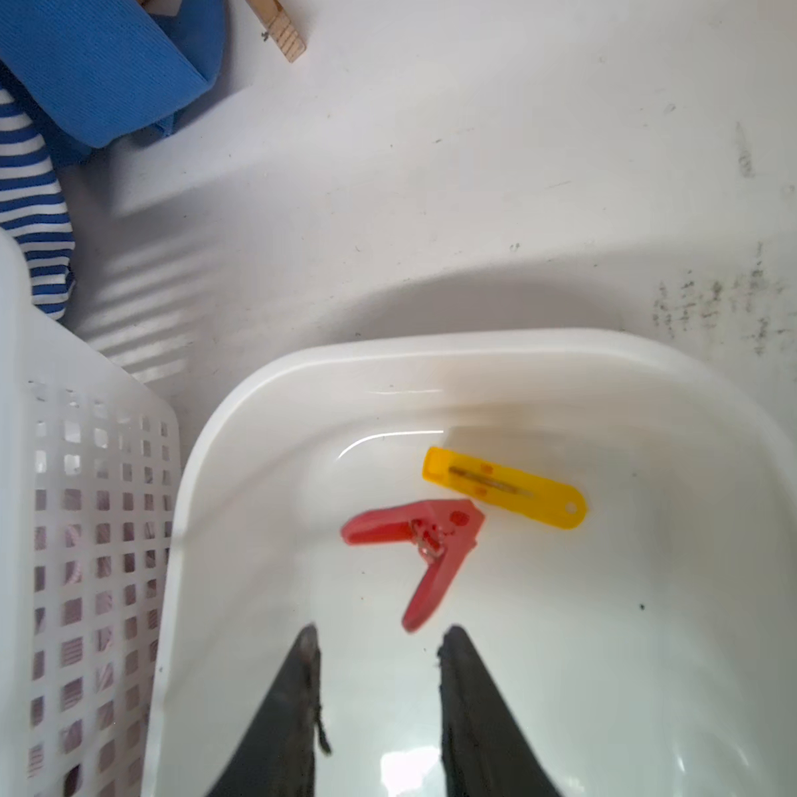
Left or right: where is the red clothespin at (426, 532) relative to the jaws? right
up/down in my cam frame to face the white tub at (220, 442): up
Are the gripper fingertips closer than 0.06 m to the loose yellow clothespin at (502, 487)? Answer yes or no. no
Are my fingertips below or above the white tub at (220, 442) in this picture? below
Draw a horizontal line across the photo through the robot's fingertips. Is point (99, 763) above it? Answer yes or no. no
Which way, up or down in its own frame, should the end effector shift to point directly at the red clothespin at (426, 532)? down
